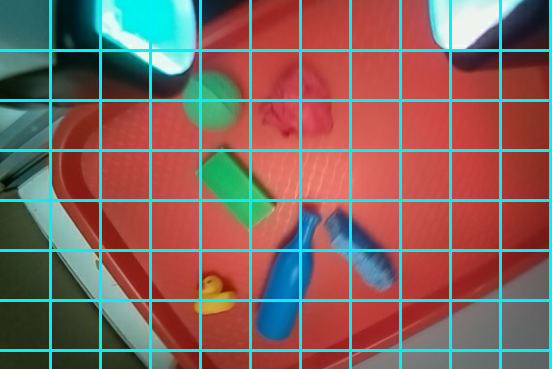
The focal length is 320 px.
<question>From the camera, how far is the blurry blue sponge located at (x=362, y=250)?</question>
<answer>Close to 26.7 cm.</answer>
